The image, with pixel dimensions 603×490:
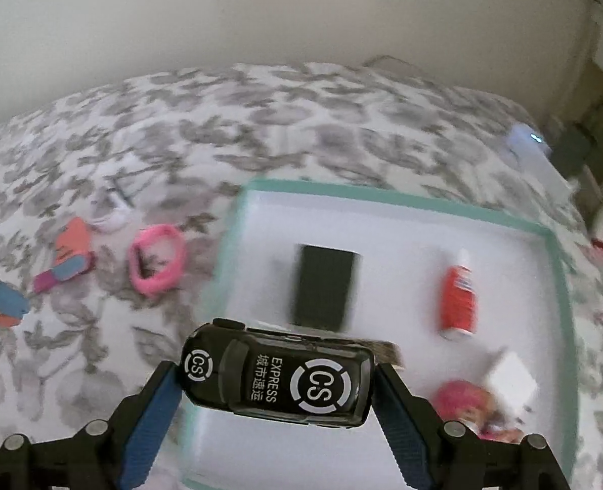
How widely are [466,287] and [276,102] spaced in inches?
11.72

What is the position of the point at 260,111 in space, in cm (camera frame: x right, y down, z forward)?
(-4.6, -16.1, 35.0)

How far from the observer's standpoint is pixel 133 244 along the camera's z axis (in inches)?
9.53

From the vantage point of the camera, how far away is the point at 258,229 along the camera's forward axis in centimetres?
25.5

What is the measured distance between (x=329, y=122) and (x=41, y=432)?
1.390 feet

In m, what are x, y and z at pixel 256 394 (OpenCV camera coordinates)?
(-0.013, 0.045, 0.086)

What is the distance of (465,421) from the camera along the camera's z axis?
0.479 feet

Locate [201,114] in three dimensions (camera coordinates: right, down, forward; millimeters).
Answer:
(-120, -167, 353)

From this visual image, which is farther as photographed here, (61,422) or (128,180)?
(128,180)

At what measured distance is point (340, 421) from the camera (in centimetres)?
8.6

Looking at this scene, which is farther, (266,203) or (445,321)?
(266,203)

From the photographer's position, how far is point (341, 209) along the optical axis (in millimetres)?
263

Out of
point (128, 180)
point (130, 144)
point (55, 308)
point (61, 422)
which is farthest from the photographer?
point (130, 144)

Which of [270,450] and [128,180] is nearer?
[270,450]

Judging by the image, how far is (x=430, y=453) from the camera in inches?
2.34

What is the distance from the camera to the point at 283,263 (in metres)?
0.24

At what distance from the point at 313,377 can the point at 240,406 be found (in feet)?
0.08

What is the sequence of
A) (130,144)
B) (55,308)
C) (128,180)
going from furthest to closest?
(130,144)
(128,180)
(55,308)

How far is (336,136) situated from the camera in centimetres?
32.0

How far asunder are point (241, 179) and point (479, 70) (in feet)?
1.48

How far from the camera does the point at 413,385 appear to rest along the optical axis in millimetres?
190

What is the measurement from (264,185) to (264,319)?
0.11m

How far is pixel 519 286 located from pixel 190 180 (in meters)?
0.32
